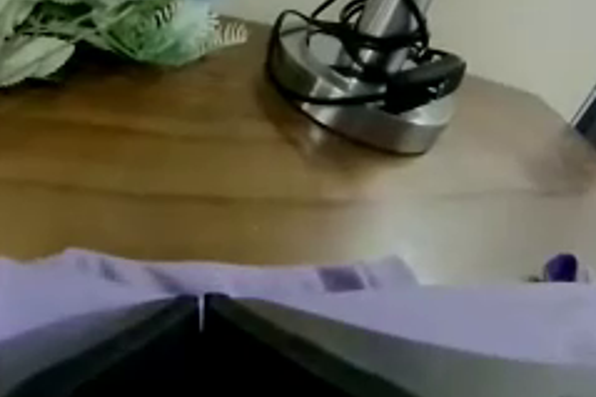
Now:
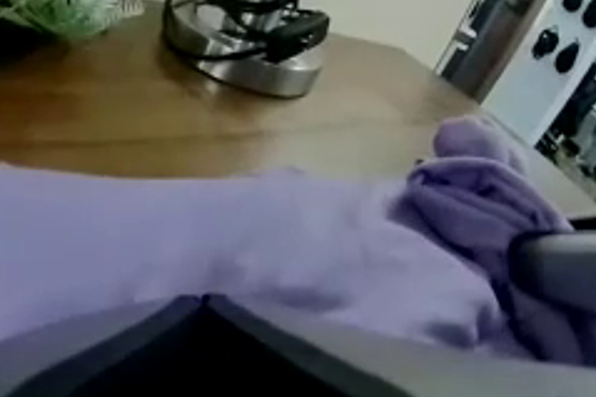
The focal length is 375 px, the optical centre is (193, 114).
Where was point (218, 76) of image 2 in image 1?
[324, 121]
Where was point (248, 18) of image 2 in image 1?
[367, 55]
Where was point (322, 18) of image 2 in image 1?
[457, 64]
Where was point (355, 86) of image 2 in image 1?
[481, 142]
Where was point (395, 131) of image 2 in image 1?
[522, 206]
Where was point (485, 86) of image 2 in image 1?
out of view
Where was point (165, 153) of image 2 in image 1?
[244, 220]
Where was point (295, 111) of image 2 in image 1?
[410, 173]
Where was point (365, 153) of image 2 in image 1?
[487, 237]
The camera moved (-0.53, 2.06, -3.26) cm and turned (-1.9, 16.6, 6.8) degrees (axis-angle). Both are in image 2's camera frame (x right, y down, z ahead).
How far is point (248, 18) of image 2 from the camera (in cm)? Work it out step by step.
In image 1: (367, 55)
Lens distortion: too large to triangulate
Estimated depth ≈ 30.6 cm
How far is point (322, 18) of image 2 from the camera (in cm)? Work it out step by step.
In image 1: (457, 64)
Lens distortion: too large to triangulate
Estimated depth ≈ 27.8 cm
